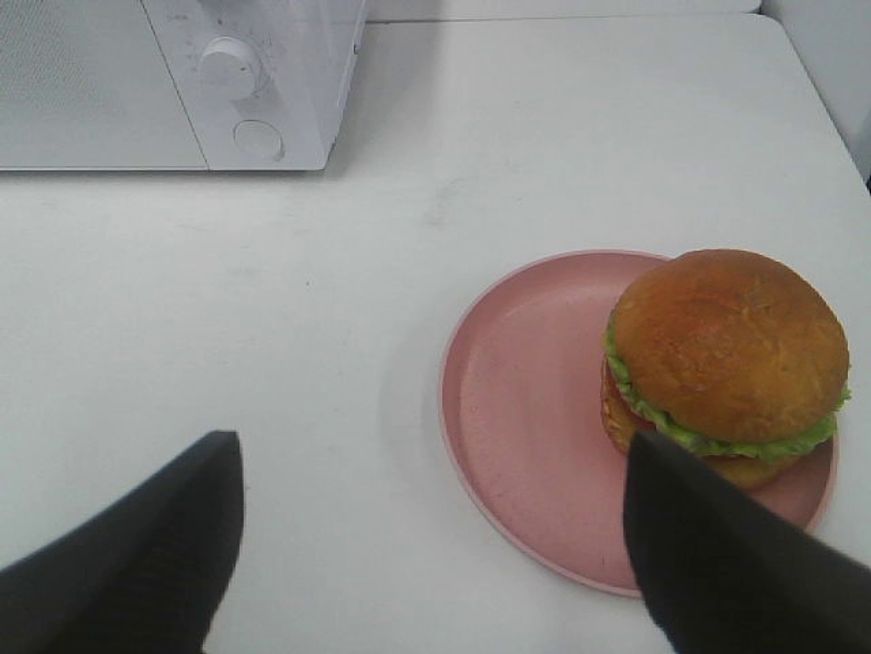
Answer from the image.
gripper-closest of the round pink plate located at (x=524, y=408) and the burger located at (x=723, y=360) = The burger
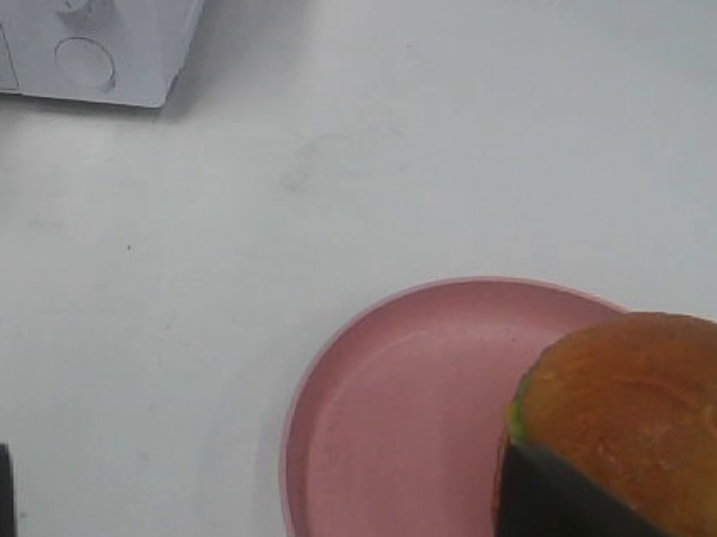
gripper-closest of the round pink plate located at (x=395, y=467) and the golden-brown burger located at (x=668, y=442) = The golden-brown burger
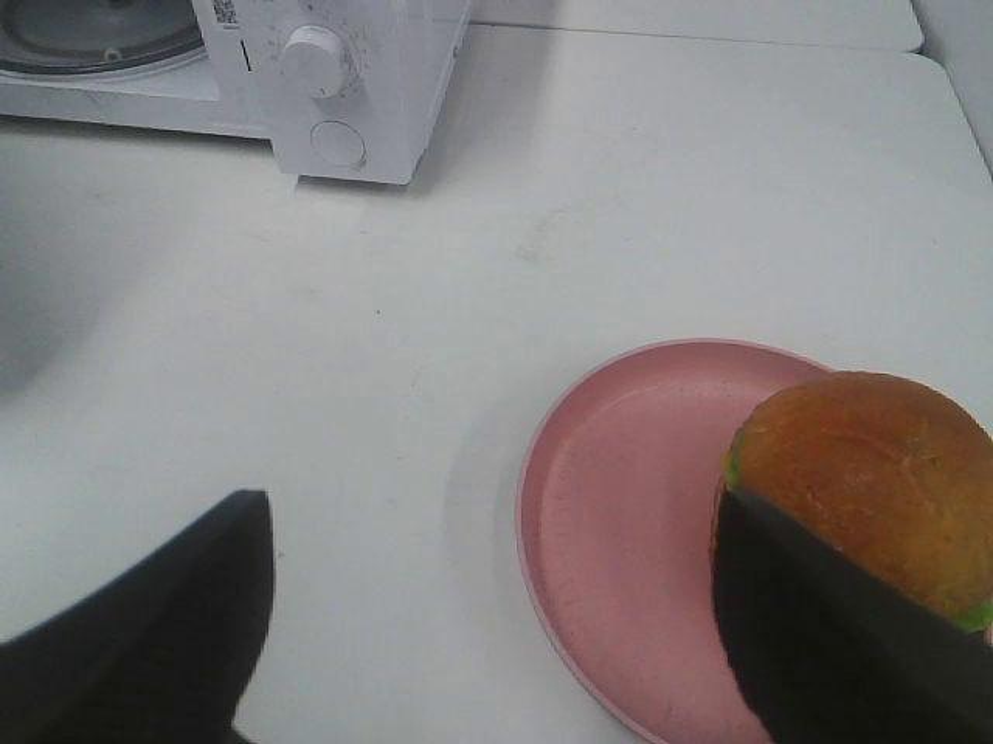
gripper-closest of the pink plate located at (x=622, y=513) and the burger located at (x=871, y=465) = The burger
